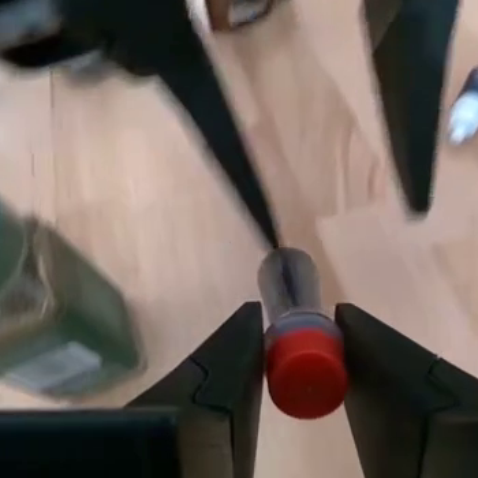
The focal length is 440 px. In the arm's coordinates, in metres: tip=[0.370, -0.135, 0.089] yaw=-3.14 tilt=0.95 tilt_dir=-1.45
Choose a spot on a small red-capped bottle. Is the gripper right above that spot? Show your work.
Small red-capped bottle: pixel (306, 370)
Spot straight below the gripper: (301, 327)
Gap right in the picture ≈ 0.001 m
Gap up in the picture ≈ -0.018 m
Picture right, in the arm's axes = (cos(yaw), sin(yaw)) = (cos(-3.14), sin(-3.14)) = (-1.000, -0.002)
Picture up, in the arm's axes = (-sin(yaw), cos(yaw)) = (0.002, -1.000)
Move = gap right × picture right + gap up × picture up = 0.001 × (-1.000, -0.002) + (-0.018) × (0.002, -1.000) = (-0.001, 0.018) m
Target = tip + move = (0.370, -0.135) + (-0.001, 0.018) = (0.369, -0.117) m
Distance to move = √((-0.001)² + 0.018²) = 0.018 m
Lined up (within 0.02 m)? 0.018 < 0.02, so yes
